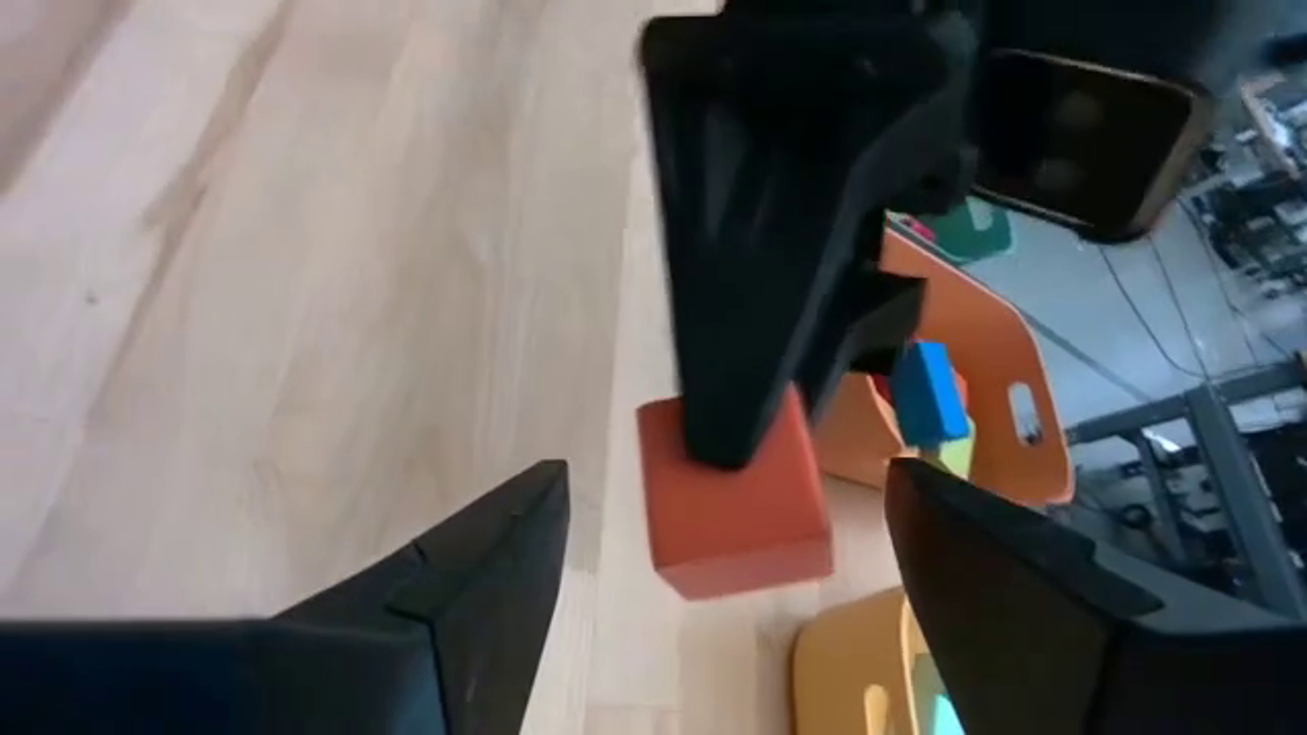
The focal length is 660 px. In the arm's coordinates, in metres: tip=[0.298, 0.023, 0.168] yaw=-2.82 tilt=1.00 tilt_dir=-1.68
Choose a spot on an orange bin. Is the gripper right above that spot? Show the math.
Orange bin: pixel (981, 388)
Where the gripper would land: (721, 483)
Offset right in the picture ≈ 0.369 m
Offset up in the picture ≈ 0.190 m
Picture right, in the arm's axes = (cos(yaw), sin(yaw)) = (cos(-2.82), sin(-2.82)) = (-0.949, -0.316)
Picture up, in the arm's axes = (-sin(yaw), cos(yaw)) = (0.316, -0.949)
Move = offset right × picture right + offset up × picture up = 0.369 × (-0.949, -0.316) + 0.190 × (0.316, -0.949) = (-0.290, -0.297) m
Goal = tip + move = (0.298, 0.023) + (-0.290, -0.297) = (0.008, -0.274) m
Length of the move = √((-0.290)² + (-0.297)²) = 0.415 m
Lined up (within 0.02 m)? 0.415 ≥ 0.02, so no
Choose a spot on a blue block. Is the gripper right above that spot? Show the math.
Blue block: pixel (930, 395)
Where the gripper would land: (721, 483)
Offset right in the picture ≈ 0.266 m
Offset up in the picture ≈ 0.146 m
Picture right, in the arm's axes = (cos(yaw), sin(yaw)) = (cos(-2.82), sin(-2.82)) = (-0.949, -0.316)
Picture up, in the arm's axes = (-sin(yaw), cos(yaw)) = (0.316, -0.949)
Move = offset right × picture right + offset up × picture up = 0.266 × (-0.949, -0.316) + 0.146 × (0.316, -0.949) = (-0.206, -0.223) m
Goal = tip + move = (0.298, 0.023) + (-0.206, -0.223) = (0.092, -0.200) m
Length of the move = √((-0.206)² + (-0.223)²) = 0.304 m
Lined up (within 0.02 m)? 0.304 ≥ 0.02, so no
